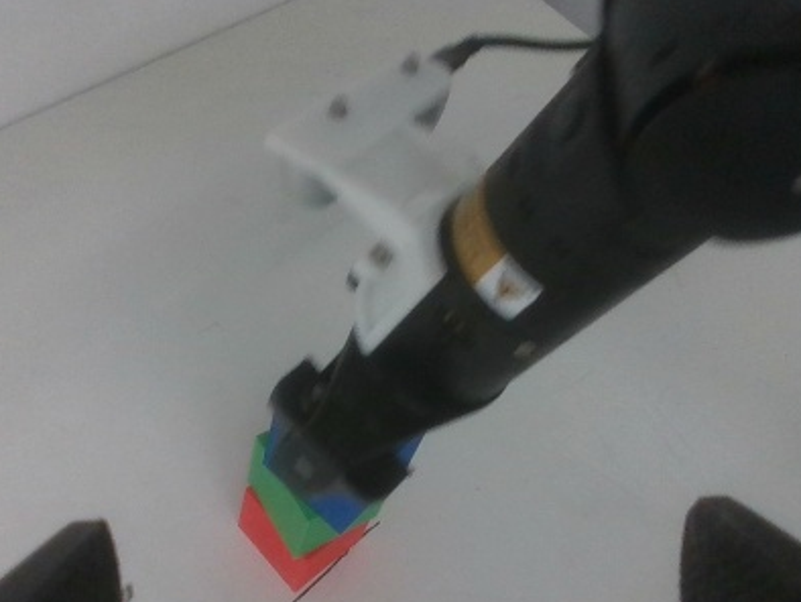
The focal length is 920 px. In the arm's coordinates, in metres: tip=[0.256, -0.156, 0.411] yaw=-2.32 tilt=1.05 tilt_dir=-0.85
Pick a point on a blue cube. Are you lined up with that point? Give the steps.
Blue cube: pixel (344, 511)
Where the gripper would land if lowered vertically: below the image
Offset right in the image ≈ 0.023 m
Offset up in the image ≈ 0.154 m
Image right, in the arm's axes = (cos(yaw), sin(yaw)) = (cos(-2.32), sin(-2.32)) = (-0.681, -0.732)
Image up, in the arm's axes = (-sin(yaw), cos(yaw)) = (0.732, -0.681)
Move = offset right · image right + offset up · image up = 0.023 · (-0.681, -0.732) + 0.154 · (0.732, -0.681) = (0.097, -0.122) m
New position = tip + move = (0.256, -0.156) + (0.097, -0.122) = (0.353, -0.278) m
Distance to move = √(0.097² + (-0.122)²) = 0.156 m
Lined up (within 0.02 m)? 0.156 ≥ 0.02, so no
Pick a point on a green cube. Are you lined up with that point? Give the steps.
Green cube: pixel (305, 501)
Where the gripper would land if lowered vertically: below the image
Offset right in the image ≈ 0.005 m
Offset up in the image ≈ 0.156 m
Image right, in the arm's axes = (cos(yaw), sin(yaw)) = (cos(-2.32), sin(-2.32)) = (-0.681, -0.732)
Image up, in the arm's axes = (-sin(yaw), cos(yaw)) = (0.732, -0.681)
Move = offset right · image right + offset up · image up = 0.005 · (-0.681, -0.732) + 0.156 · (0.732, -0.681) = (0.111, -0.110) m
New position = tip + move = (0.256, -0.156) + (0.111, -0.110) = (0.367, -0.266) m
Distance to move = √(0.111² + (-0.110)²) = 0.156 m
Lined up (within 0.02 m)? 0.156 ≥ 0.02, so no
